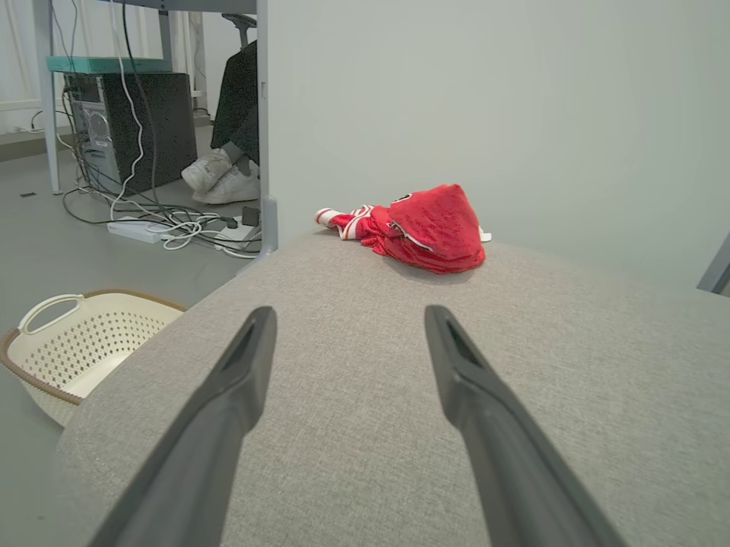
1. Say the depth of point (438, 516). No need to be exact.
20cm
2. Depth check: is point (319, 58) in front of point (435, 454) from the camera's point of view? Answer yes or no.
no
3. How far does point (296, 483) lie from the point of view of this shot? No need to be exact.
21cm
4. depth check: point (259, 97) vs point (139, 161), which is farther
point (139, 161)
